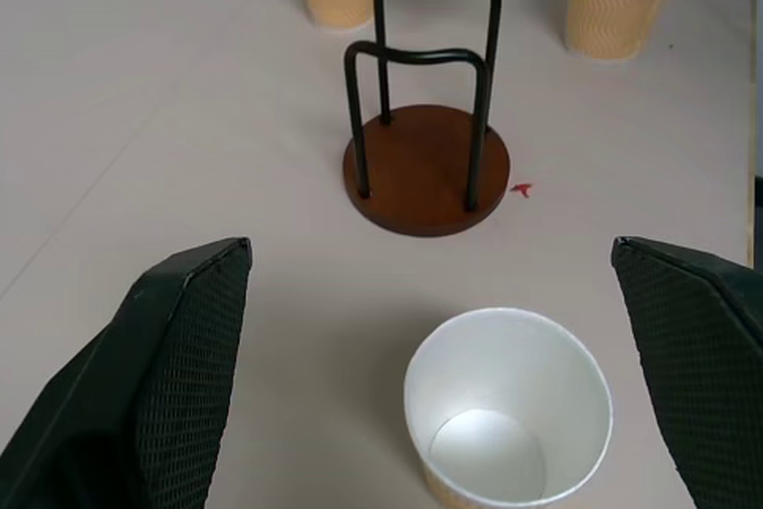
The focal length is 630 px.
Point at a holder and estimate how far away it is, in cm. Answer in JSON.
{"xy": [420, 142], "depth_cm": 39.4}
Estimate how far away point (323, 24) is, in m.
0.484
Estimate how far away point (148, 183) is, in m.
0.401
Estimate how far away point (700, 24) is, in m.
0.454
